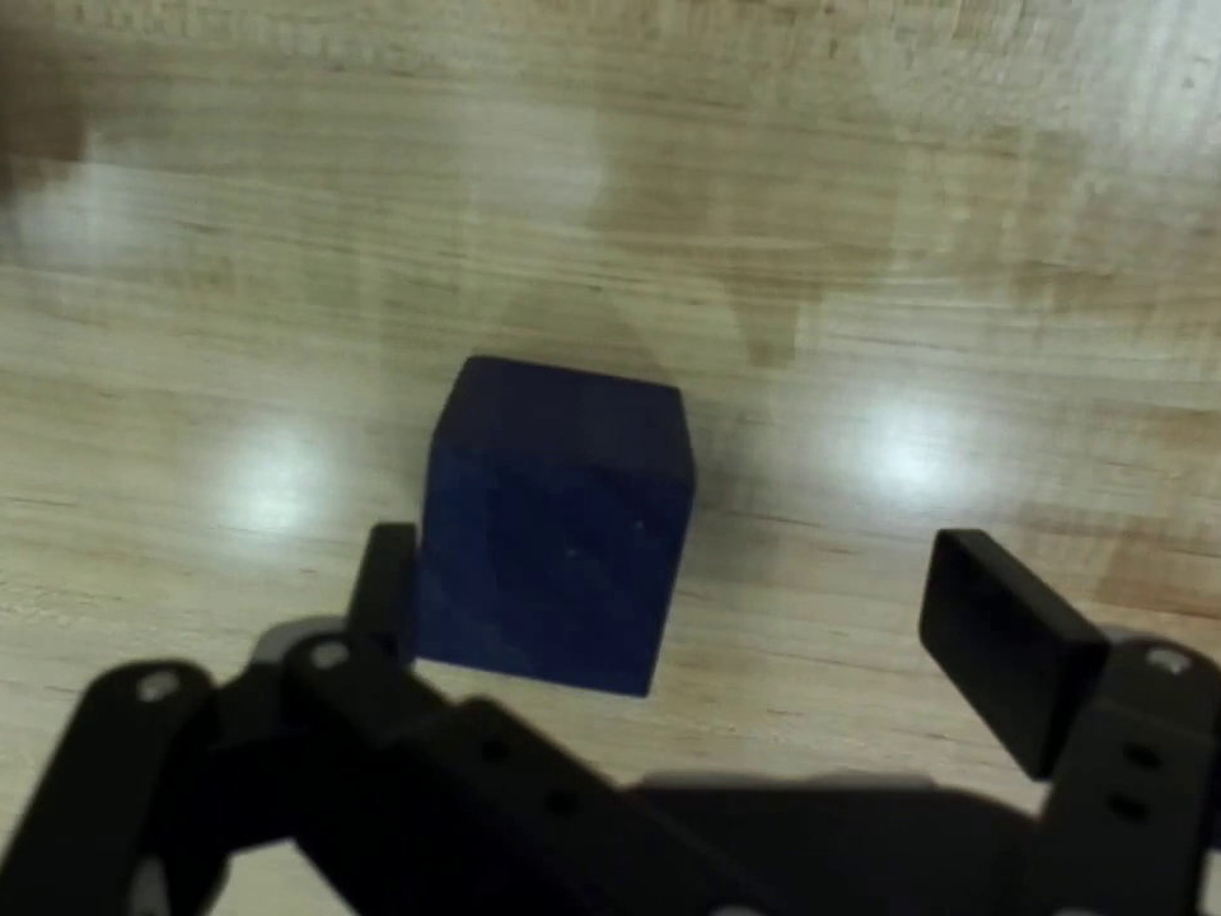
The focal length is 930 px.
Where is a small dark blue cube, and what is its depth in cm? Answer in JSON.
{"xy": [557, 561], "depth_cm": 17.5}
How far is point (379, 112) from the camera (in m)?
0.20
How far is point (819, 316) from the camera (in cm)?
20.2
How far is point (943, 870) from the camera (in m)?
0.08
